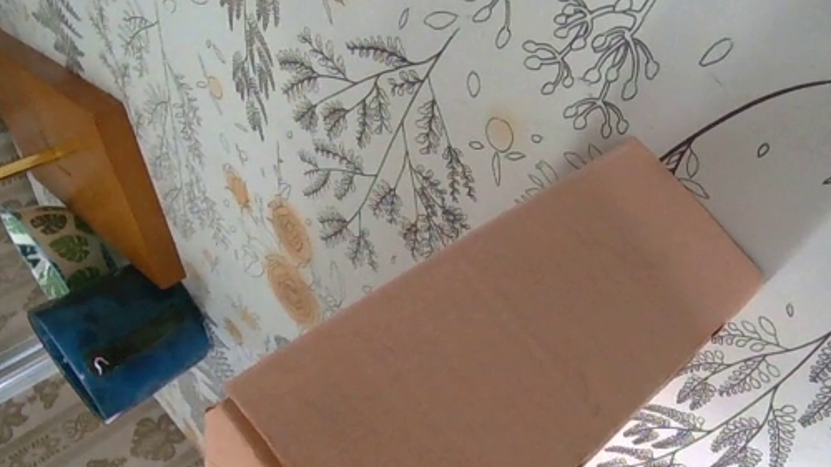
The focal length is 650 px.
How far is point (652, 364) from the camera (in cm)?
11.4
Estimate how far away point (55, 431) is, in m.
0.813
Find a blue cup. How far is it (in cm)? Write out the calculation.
Position in the image: (122, 338)
Edge pixels: (93, 282), (158, 389)
Apparent span = √((158 − 93)² + (389 − 282)²) = 125 px
True span ≈ 8.1 cm
Distance from the camera = focal length × true span ÷ apparent span = 650 × 8.1 ÷ 125 = 42.1 cm
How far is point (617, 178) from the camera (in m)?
0.129
